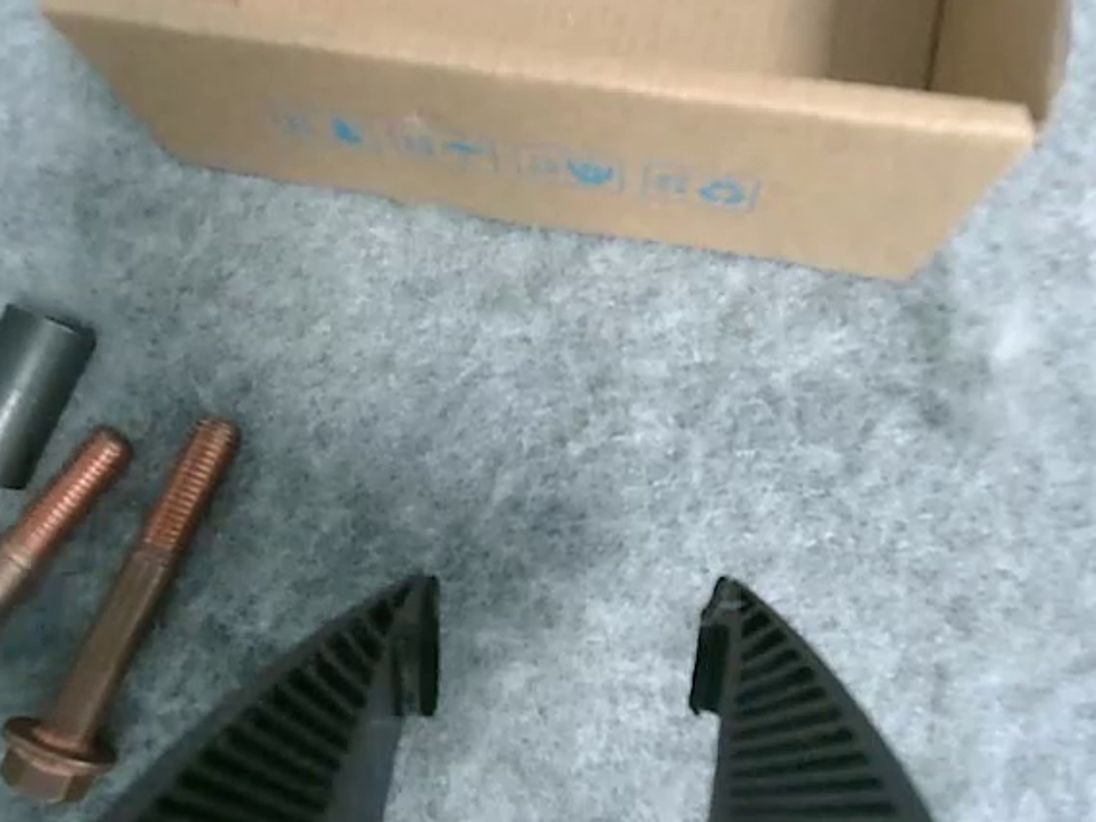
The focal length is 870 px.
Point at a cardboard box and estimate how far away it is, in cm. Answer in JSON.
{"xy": [822, 120], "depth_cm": 12.2}
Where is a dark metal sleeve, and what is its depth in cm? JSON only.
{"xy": [35, 359], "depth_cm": 17.4}
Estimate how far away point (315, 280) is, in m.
0.178
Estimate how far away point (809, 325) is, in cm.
16.7
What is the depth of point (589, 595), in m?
0.160
